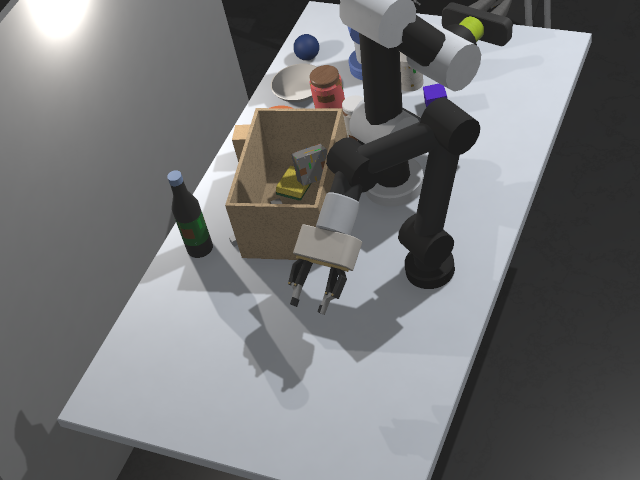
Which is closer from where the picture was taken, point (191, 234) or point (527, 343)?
point (191, 234)

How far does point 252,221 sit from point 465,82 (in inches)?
20.89

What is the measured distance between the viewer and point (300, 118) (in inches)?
104.66

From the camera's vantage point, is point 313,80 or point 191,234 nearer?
point 191,234

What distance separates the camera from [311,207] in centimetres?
243.6

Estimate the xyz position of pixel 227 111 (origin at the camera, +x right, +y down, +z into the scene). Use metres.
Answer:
(-0.273, -0.379, 3.486)

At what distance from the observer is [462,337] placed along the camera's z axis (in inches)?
93.18

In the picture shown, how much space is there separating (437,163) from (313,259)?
1.012 ft

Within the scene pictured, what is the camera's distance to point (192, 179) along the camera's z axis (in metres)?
3.359

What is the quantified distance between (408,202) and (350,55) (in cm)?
51.3

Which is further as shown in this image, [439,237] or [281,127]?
[281,127]

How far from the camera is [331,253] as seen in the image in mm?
2295

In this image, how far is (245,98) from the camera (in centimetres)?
358.2

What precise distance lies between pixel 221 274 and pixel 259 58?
195.0 centimetres

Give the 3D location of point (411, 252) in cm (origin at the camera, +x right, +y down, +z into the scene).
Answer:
(18.7, 2.6, 242.1)

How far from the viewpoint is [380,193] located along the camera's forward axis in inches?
103.13

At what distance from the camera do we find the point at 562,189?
370.9 centimetres
